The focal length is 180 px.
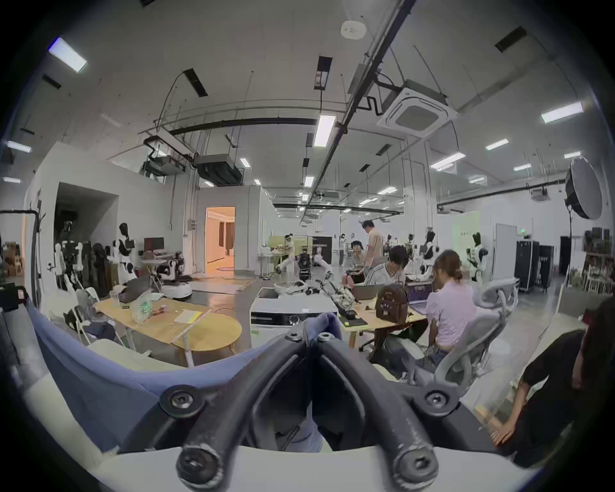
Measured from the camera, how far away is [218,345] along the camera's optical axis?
126.4 centimetres

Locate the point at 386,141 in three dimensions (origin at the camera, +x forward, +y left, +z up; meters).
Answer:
(5.773, -2.998, 3.982)

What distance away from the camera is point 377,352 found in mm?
1277

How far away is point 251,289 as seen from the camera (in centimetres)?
433.1

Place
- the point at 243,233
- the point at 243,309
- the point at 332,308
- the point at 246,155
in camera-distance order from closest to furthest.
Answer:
the point at 332,308 → the point at 243,309 → the point at 243,233 → the point at 246,155

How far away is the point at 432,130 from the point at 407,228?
4.069m

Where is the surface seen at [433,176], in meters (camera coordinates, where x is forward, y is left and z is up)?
(5.336, -4.611, 2.577)

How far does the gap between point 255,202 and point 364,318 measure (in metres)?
5.437

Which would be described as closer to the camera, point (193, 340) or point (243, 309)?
point (193, 340)

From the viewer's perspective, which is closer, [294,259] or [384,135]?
[294,259]

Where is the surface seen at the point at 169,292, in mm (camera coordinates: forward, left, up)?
(2860, 2737, -918)

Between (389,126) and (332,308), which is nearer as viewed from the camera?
(332,308)

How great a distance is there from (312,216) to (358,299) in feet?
22.764

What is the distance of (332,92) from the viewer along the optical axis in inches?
143.05

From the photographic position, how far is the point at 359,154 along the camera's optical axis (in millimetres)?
7042

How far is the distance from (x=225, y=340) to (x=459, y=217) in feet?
18.470

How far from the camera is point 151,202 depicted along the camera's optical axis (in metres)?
3.943

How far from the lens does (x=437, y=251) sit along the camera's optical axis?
10.885 ft

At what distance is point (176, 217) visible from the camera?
4.787m

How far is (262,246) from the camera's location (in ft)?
21.090

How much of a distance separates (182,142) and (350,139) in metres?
5.621

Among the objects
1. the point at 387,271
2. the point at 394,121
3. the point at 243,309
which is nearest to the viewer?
the point at 387,271

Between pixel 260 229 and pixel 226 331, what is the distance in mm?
4906
